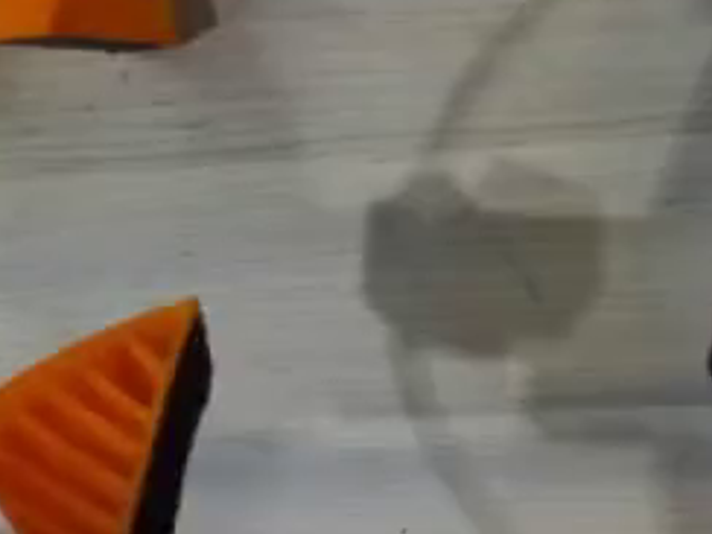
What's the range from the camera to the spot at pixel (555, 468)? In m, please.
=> The spot at pixel (555, 468) lies at roughly 0.353 m from the camera.
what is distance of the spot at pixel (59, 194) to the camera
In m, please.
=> The camera is separated from the spot at pixel (59, 194) by 0.374 m.
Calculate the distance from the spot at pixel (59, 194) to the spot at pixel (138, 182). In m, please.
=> Between the spot at pixel (59, 194) and the spot at pixel (138, 182), the distance is 0.029 m.
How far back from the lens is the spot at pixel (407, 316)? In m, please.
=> The camera sees the spot at pixel (407, 316) at a depth of 0.355 m.
